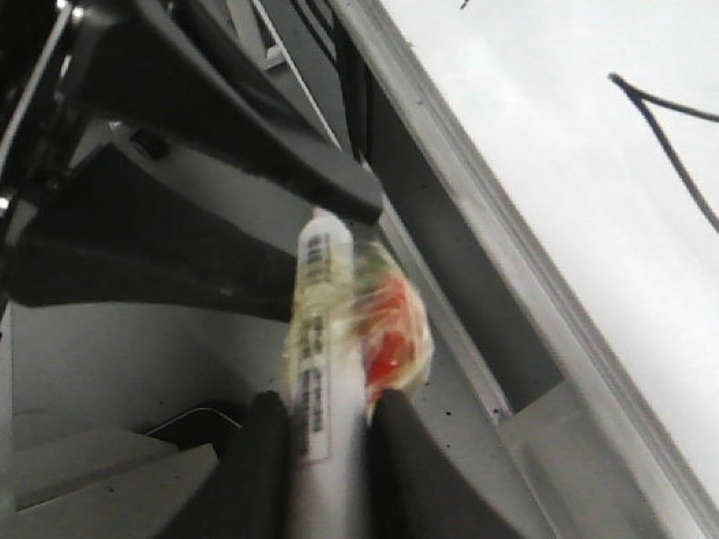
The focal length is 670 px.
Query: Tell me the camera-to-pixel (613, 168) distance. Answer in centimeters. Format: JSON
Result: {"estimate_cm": 22.5}
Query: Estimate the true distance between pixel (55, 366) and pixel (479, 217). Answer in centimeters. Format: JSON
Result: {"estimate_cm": 111.3}
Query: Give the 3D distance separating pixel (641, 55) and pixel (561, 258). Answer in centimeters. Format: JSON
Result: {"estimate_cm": 7.1}
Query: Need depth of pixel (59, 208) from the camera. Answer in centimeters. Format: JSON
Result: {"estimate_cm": 14.7}
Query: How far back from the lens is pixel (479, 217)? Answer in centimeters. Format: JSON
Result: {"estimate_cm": 25.8}
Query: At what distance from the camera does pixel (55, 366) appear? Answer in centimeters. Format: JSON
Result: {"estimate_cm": 118.3}
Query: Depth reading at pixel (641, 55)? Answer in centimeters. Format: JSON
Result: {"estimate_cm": 21.4}
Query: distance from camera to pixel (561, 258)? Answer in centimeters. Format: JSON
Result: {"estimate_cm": 24.1}
